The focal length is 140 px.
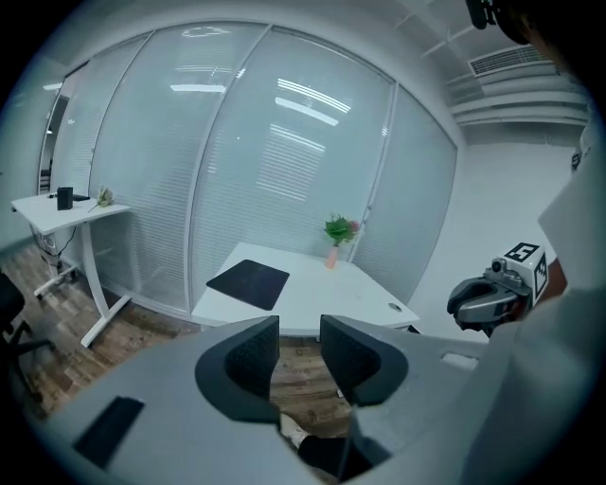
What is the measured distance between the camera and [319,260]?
0.916 meters

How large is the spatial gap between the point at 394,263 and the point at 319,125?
4.210 ft

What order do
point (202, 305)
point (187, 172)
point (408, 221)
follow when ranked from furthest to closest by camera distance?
1. point (408, 221)
2. point (187, 172)
3. point (202, 305)

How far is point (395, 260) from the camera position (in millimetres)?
1193

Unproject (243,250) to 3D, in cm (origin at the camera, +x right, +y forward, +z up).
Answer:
(-31.7, 72.8, -4.6)

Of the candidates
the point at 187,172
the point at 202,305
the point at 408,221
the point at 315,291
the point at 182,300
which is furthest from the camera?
the point at 408,221

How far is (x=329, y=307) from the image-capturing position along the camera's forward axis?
462mm

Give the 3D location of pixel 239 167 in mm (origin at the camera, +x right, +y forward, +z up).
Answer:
(-374, 737, 436)

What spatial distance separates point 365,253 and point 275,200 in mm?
792

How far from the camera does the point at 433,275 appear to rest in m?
1.288

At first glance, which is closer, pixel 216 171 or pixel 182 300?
pixel 216 171

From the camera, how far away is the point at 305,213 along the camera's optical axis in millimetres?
896

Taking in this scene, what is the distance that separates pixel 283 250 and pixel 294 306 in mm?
525

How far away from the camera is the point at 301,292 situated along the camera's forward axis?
508 millimetres

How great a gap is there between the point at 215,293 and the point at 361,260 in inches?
40.17

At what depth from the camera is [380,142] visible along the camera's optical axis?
0.870 metres

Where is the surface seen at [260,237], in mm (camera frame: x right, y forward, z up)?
(-267, 876, 29)

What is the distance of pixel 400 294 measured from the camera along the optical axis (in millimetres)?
1359

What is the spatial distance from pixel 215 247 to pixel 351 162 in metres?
1.061

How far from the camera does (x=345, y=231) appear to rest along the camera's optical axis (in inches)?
28.68

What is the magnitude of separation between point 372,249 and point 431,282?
1.019 m

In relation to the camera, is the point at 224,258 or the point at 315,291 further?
the point at 224,258
